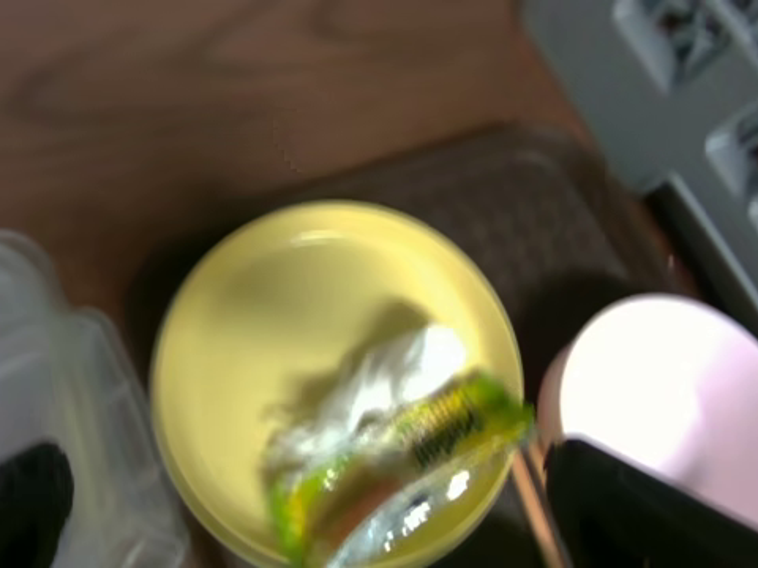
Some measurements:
The Euclidean distance from the gripper fingertips to the yellow plate at column 269, row 330 is 18.6 centimetres.
The camera sees the yellow-green wrapper at column 430, row 450 at a depth of 24.6 centimetres.
The along-axis distance from the fingertips to the pinkish-white bowl at column 665, row 393 works out to 15.1 centimetres.
To grasp the pinkish-white bowl at column 665, row 393, the jaws have to slide right.
I need to move sideways to line up with the yellow-green wrapper at column 430, row 450, and the move is 6.0 centimetres right.
